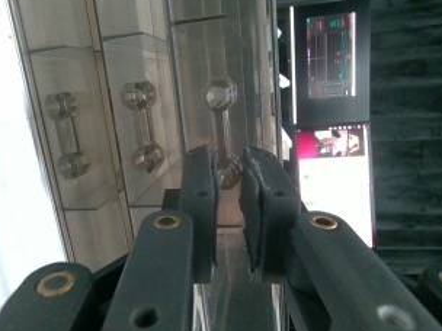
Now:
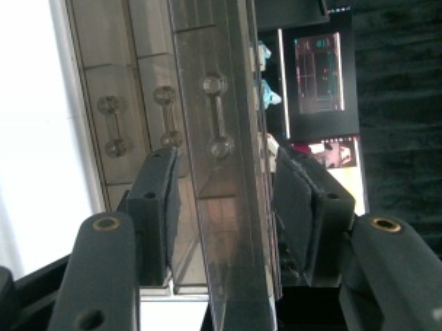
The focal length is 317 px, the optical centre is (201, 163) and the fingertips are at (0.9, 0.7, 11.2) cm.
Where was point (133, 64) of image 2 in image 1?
[95, 47]
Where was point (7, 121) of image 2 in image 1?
out of view
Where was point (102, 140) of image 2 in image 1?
[55, 152]
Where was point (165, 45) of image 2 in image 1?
[141, 22]
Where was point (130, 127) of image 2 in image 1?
[91, 136]
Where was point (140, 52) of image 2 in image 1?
[105, 31]
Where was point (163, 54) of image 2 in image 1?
[138, 34]
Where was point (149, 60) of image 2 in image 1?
[117, 42]
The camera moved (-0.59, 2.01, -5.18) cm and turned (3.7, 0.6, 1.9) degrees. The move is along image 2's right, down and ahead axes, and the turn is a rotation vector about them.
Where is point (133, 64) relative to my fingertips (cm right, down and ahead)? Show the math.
Same point in image 1: (95, 47)
Lens distortion: small
Without the rotation = (95, 47) rotated by (-3.7, -0.6, -1.9) degrees = (90, 73)
Disparity in x = 90 − 133 = -43 px
Pixels from centre = 90 − 201 = -111 px
Depth = (focal length × move right − pixels from centre × move ahead) / disparity = (317 × (-0.59) − (-111) × (-5.18)) / (-43) = (-187.03 − 574.98) / (-43) = -762.01 / (-43) = 17.7 cm
Right of the camera = (x − centre x) × depth / focal length = (133 − 201) × 17.7 / 317 = -3.8 cm
Down from the camera = (y − centre y) × depth / focal length = (64 − 163) × 17.7 / 317 = -5.5 cm
From the fingertips = (right, down, depth) − fingertips = (-3.8, -5.5, 17.7) − (0.9, 0.7, 11.2) = (-4.7, -6.2, 6.5) cm
Between the fingers? no
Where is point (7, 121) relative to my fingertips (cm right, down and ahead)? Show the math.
Same point in image 1: out of view, so can't triangulate
Depth ≈ 13.5 cm
Right of the camera = (x − centre x) × depth / focal length = (7 − 201) × 13.5 / 317 = -8.3 cm
Down from the camera = (y − centre y) × depth / focal length = (121 − 163) × 13.5 / 317 = -1.8 cm
From the fingertips = (right, down, depth) − fingertips = (-8.3, -1.8, 13.5) − (0.9, 0.7, 11.2) = (-9.2, -2.5, 2.3) cm
Between the fingers? no
